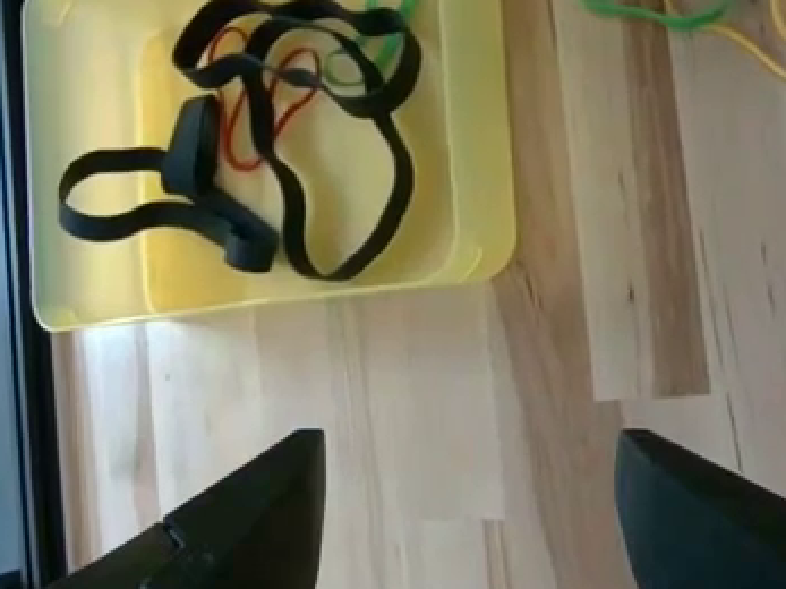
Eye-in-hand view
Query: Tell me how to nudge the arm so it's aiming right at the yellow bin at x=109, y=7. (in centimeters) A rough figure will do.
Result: left 18 centimetres / up 9 centimetres
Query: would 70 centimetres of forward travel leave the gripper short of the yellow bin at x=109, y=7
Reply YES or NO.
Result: NO
